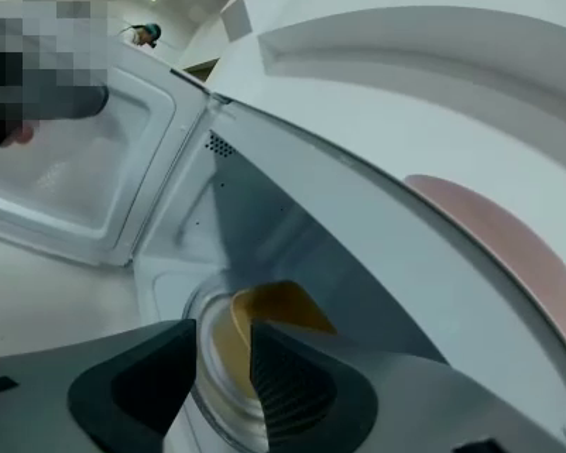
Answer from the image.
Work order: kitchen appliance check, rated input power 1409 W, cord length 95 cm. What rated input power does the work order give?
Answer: 1409 W
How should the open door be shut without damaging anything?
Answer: Move the gripper clear, then push gently
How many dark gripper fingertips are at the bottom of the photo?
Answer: Two
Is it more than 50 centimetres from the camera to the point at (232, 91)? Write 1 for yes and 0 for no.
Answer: 1
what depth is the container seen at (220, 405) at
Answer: About 16.6 centimetres.
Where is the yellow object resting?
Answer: The yellow object is on the round turntable inside the microwave.
